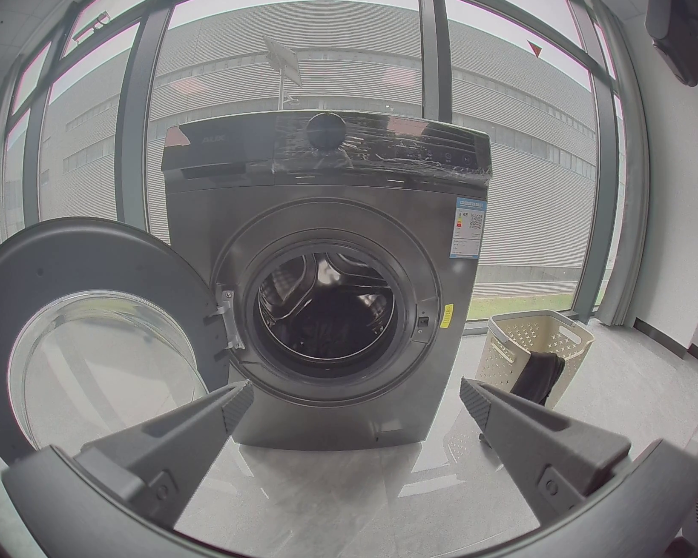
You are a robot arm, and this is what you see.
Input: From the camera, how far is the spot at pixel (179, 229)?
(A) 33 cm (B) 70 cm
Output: (A)
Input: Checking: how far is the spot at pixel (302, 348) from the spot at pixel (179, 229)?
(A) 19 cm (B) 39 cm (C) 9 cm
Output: (B)
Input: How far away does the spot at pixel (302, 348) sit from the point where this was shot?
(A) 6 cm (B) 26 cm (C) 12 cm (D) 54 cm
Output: (D)
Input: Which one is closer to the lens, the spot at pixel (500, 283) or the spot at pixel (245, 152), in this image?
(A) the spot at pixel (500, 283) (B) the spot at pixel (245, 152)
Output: (B)
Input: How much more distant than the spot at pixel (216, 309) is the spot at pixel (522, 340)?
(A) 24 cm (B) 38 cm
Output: (B)
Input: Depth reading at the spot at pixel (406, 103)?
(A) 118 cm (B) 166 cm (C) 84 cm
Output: (C)
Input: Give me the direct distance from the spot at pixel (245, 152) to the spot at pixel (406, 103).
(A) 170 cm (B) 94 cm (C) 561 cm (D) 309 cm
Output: (B)
